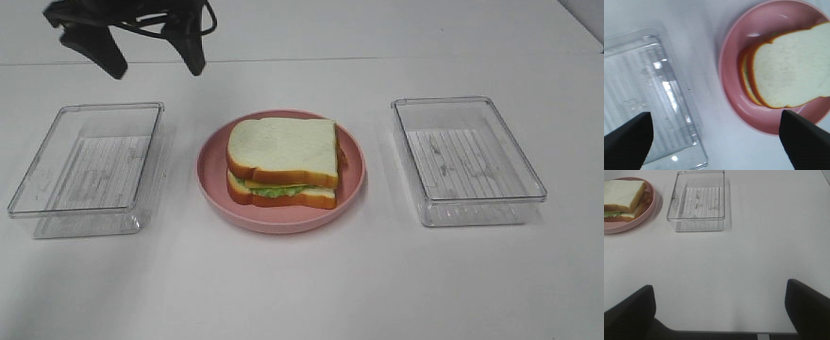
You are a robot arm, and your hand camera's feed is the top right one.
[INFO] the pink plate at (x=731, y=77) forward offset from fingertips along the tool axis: 0.152 m
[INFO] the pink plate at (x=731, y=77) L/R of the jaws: right
